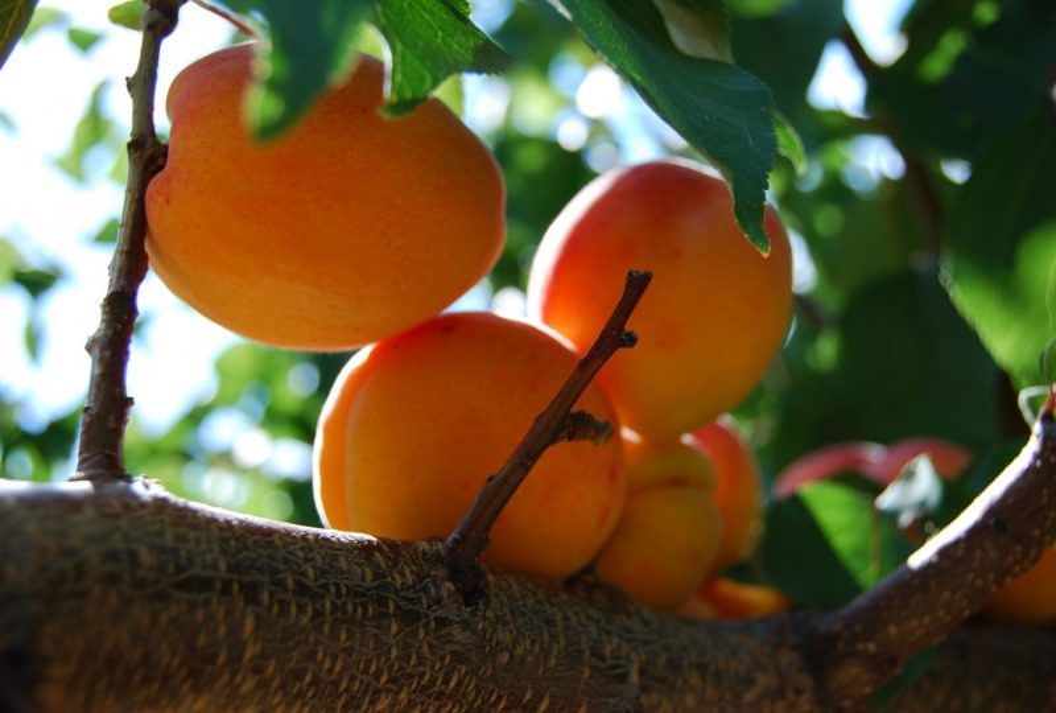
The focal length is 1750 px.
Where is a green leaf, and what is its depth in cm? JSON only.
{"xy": [856, 531], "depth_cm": 31.1}
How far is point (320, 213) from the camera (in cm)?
24.2
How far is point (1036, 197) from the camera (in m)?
0.34
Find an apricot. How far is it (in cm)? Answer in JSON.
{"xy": [318, 211], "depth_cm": 24.2}
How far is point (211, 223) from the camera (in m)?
0.24
